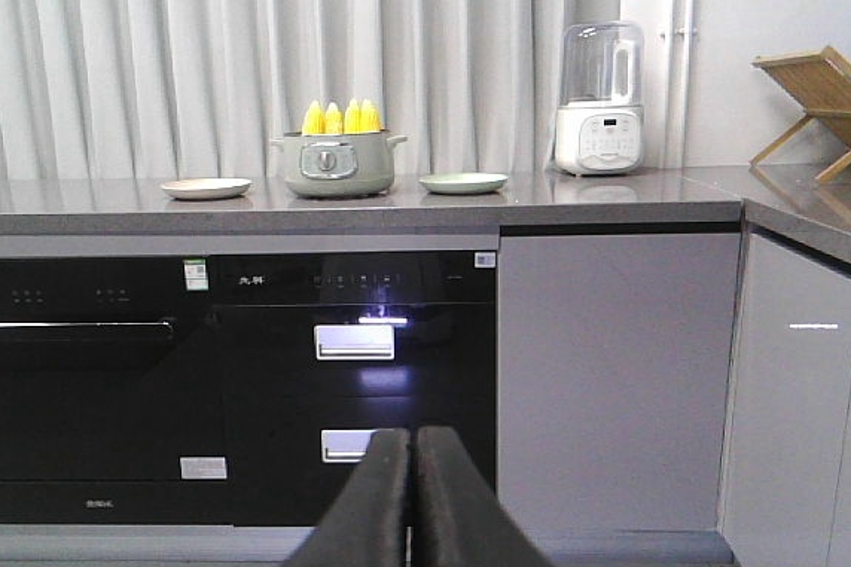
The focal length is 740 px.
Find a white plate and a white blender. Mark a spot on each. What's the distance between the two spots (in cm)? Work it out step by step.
White plate: at (198, 188), depth ≈ 162.3 cm
White blender: at (598, 142), depth ≈ 177.7 cm
Gap in the image plane ≈ 92.2 cm
Depth gap = 177.7 − 162.3 = 15.4 cm
Straight-line distance = √(gap in the image plane² + depth gap²) = √(92.2² + 15.4²) = 93.5 cm
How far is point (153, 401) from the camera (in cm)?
157.7
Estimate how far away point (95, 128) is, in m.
2.052
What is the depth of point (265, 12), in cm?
193.7
